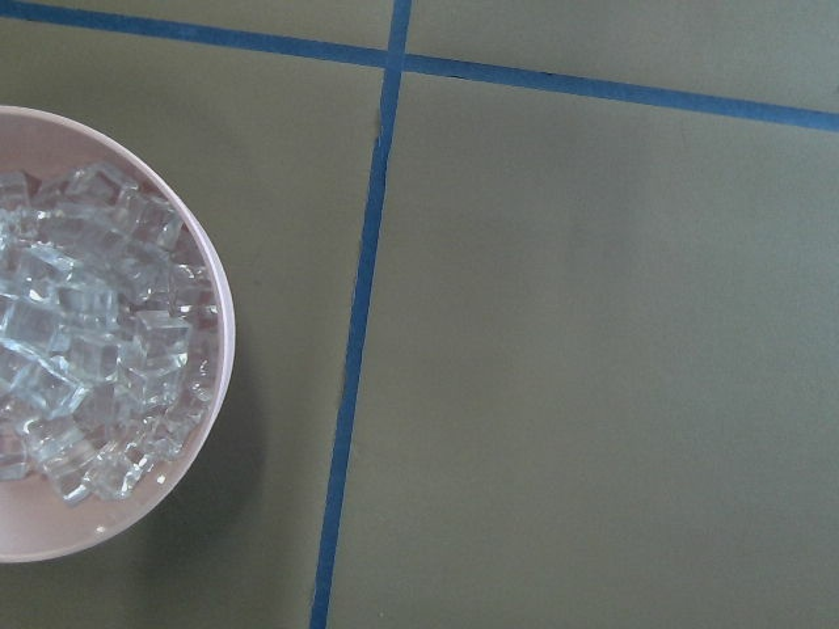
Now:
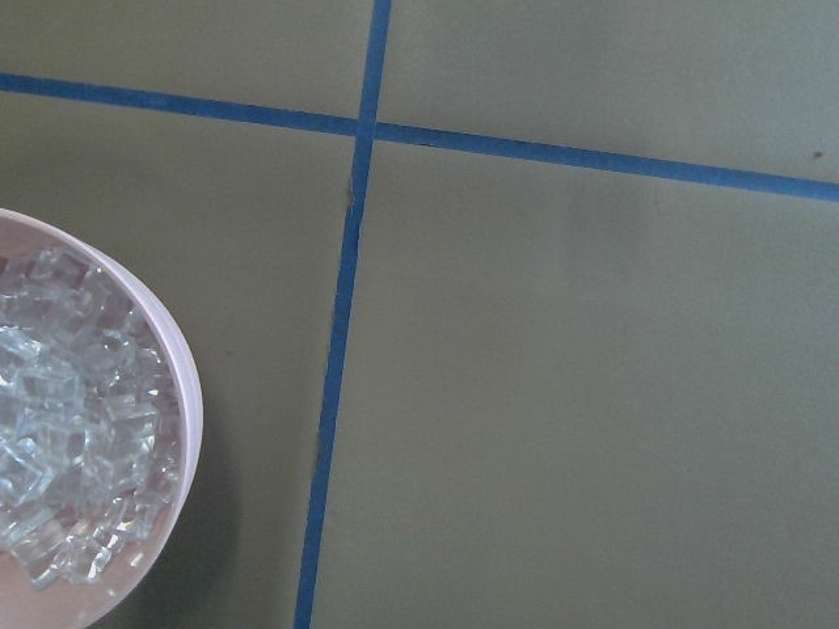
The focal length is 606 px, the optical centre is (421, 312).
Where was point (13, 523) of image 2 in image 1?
[45, 438]
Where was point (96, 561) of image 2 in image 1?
[127, 478]
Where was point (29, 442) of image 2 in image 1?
[61, 360]
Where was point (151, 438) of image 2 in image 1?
[183, 355]
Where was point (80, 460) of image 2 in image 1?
[112, 378]
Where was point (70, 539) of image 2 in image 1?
[101, 456]
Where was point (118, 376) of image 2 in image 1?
[151, 291]
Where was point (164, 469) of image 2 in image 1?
[196, 386]
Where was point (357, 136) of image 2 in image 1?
[386, 68]
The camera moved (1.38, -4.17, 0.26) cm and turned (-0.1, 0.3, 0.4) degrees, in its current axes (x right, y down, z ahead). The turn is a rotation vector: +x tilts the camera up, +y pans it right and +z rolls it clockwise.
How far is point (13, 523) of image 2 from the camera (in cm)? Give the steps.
In image 1: (45, 438)
Lens distortion: small
With the camera's turn undone = (45, 438) rotated by (0.1, -0.3, -0.4) degrees = (42, 440)
Parallax in y = 440 - 523 = -83 px
Pixels from centre = 440 - 312 = 128 px
Depth = (focal length × move down - pixels from centre × move ahead) / parallax = (606 × (-4.17) - 128 × 0.26) / (-83) = (-2527.02 - 33.28) / (-83) = -2560.3 / (-83) = 30.8 cm
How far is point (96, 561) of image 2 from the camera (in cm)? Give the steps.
In image 1: (127, 478)
Lens distortion: small
With the camera's turn undone = (127, 478) rotated by (0.1, -0.3, -0.4) degrees = (124, 479)
Parallax in y = 479 - 561 = -82 px
Pixels from centre = 479 - 312 = 167 px
Depth = (focal length × move down - pixels from centre × move ahead) / parallax = (606 × (-4.17) - 167 × 0.26) / (-82) = (-2527.02 - 43.42) / (-82) = -2570.44 / (-82) = 31.3 cm
